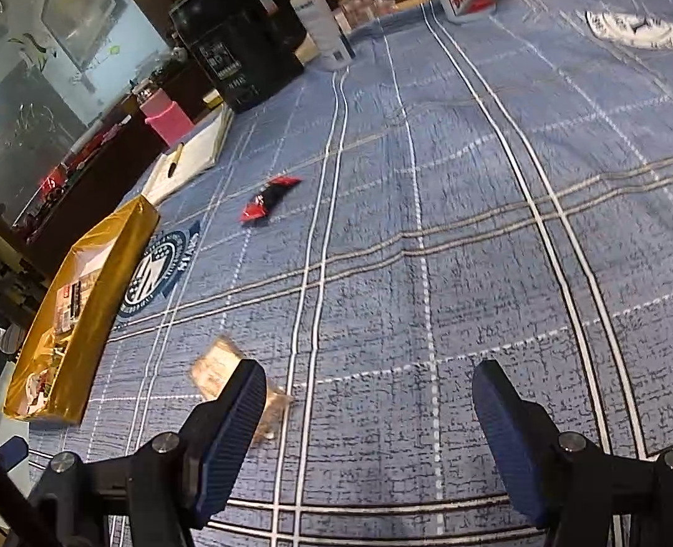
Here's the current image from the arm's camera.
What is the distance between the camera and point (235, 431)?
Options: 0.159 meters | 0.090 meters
0.090 meters
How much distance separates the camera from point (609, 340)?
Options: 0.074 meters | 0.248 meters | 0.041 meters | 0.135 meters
0.135 meters
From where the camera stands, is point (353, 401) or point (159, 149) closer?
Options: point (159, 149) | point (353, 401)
point (353, 401)
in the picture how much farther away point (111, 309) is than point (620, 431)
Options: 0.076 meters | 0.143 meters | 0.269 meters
0.269 meters
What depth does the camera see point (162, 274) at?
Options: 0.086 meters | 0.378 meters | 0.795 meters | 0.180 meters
0.378 meters
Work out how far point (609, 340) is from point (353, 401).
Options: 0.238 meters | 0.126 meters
0.126 meters
